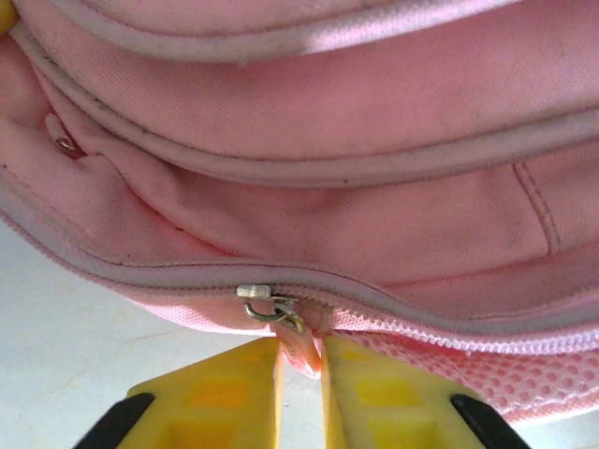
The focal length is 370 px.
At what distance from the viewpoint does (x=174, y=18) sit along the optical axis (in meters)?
0.08

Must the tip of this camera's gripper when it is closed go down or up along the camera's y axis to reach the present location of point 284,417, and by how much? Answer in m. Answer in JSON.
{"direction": "down", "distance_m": 0.049}

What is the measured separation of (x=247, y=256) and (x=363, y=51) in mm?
57

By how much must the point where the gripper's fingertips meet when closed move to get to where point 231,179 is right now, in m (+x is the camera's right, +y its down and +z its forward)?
(-0.019, -0.045, 0.002)

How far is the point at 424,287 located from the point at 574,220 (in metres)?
0.04

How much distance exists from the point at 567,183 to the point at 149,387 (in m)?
0.10

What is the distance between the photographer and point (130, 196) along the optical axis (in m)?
0.10

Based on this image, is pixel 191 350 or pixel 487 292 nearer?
pixel 487 292

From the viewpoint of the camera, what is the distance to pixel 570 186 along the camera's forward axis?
89 mm

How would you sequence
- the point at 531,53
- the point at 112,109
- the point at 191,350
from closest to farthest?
1. the point at 531,53
2. the point at 112,109
3. the point at 191,350

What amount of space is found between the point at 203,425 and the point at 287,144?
62 mm

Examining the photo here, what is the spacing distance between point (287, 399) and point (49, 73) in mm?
144

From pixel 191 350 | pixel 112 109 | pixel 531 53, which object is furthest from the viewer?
pixel 191 350

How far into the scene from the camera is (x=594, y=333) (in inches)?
3.08

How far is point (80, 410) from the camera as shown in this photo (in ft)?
0.52

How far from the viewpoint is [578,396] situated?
87mm

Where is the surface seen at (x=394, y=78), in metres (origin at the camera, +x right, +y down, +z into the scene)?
(0.022, -0.033, 0.082)

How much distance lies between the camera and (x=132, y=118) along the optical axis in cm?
9.5

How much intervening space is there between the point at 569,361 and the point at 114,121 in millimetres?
131

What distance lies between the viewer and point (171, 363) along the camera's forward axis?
0.16 m

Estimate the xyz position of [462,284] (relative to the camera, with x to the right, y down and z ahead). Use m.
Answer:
(0.041, 0.015, 0.092)

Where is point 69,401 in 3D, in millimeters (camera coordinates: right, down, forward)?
(-100, 78, 159)

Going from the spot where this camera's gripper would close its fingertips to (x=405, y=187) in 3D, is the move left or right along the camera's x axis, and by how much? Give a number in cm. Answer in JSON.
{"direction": "right", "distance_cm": 2.7}

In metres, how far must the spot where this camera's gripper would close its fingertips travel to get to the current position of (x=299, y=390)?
0.07

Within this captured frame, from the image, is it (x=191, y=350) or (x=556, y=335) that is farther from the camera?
(x=191, y=350)

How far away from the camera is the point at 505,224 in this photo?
0.303 feet
